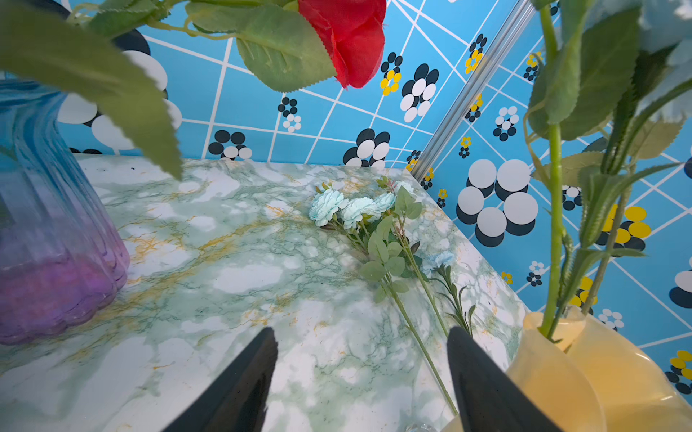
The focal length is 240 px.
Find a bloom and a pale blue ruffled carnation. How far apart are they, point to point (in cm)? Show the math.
Bloom: pixel (328, 201), depth ≈ 43.2 cm
Pale blue ruffled carnation: pixel (361, 206), depth ≈ 45.2 cm
Gap in the image plane ≈ 6.1 cm
Depth gap = 45.2 − 43.2 = 2.0 cm
Total distance = √(gap in the image plane² + depth gap²) = √(6.1² + 2.0²) = 6.4 cm
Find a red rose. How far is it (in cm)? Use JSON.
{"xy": [347, 21], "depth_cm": 13.6}
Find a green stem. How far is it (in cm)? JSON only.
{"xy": [395, 296], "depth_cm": 39.8}
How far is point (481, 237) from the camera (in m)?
0.702
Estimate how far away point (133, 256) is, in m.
0.285
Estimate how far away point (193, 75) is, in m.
0.359
